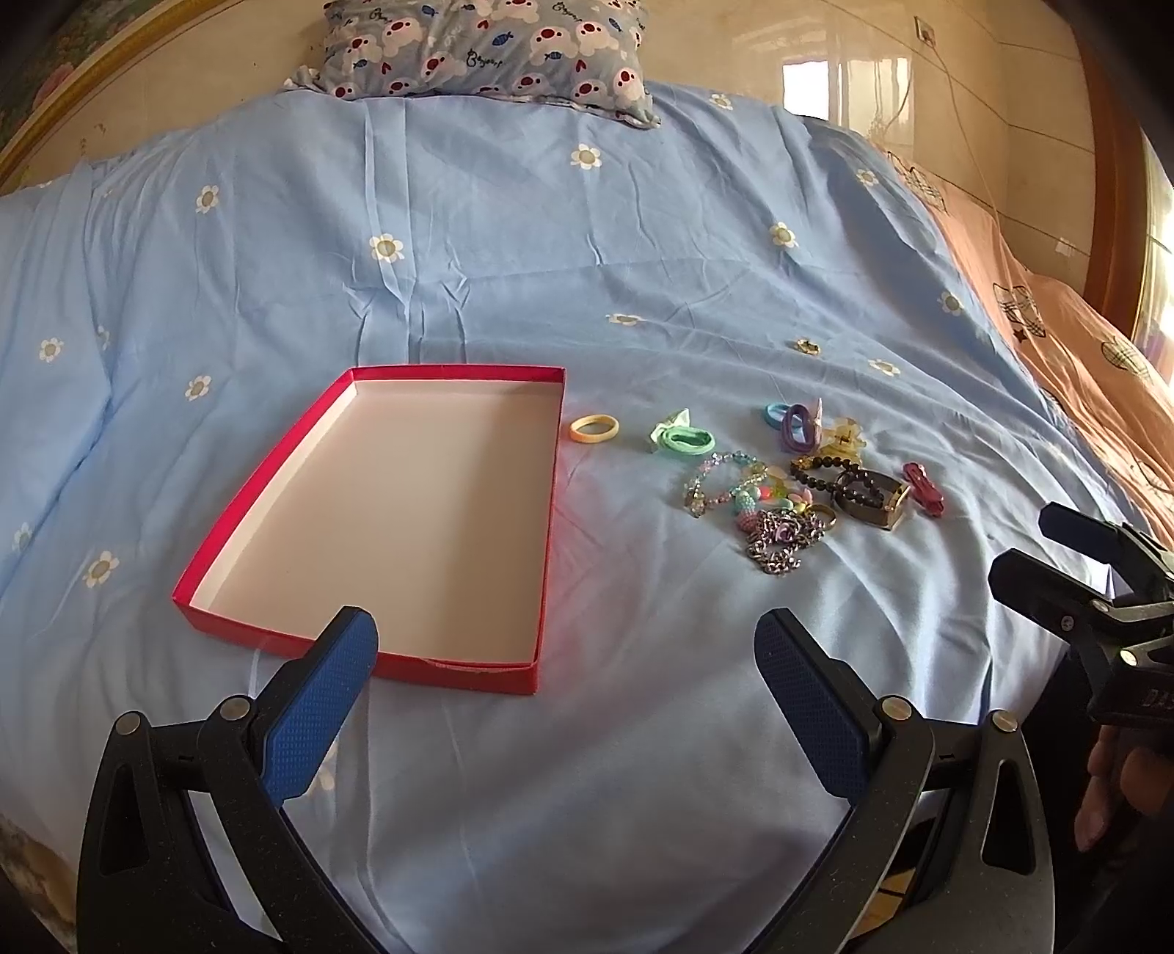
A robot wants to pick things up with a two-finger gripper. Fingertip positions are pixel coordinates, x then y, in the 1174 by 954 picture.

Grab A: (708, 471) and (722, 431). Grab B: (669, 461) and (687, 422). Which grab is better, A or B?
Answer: B

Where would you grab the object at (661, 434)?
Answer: [[635, 453], [710, 424]]

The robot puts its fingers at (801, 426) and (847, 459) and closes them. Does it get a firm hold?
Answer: No

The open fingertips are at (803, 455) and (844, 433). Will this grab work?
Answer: Yes

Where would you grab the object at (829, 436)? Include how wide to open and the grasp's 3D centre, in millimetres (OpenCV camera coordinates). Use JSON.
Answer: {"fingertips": [[775, 417], [870, 456]], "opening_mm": 88, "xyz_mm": [205, -37, 319]}

